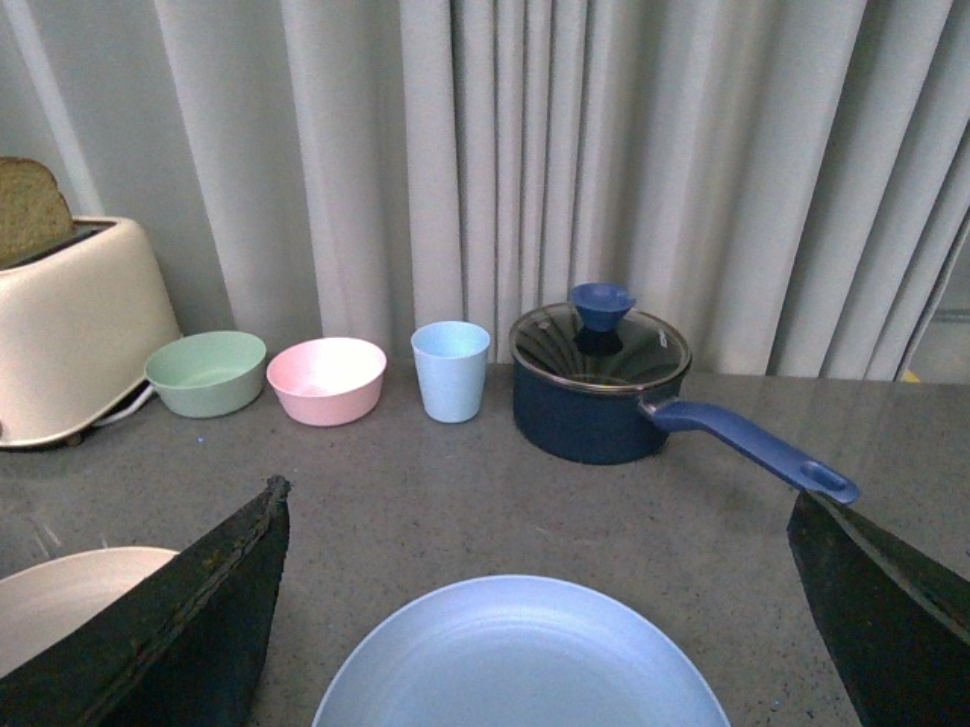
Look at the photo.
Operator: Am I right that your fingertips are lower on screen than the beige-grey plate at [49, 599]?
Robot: no
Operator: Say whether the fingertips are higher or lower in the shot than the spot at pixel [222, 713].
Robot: higher
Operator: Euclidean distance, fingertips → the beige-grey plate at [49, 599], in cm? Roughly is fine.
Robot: around 43 cm
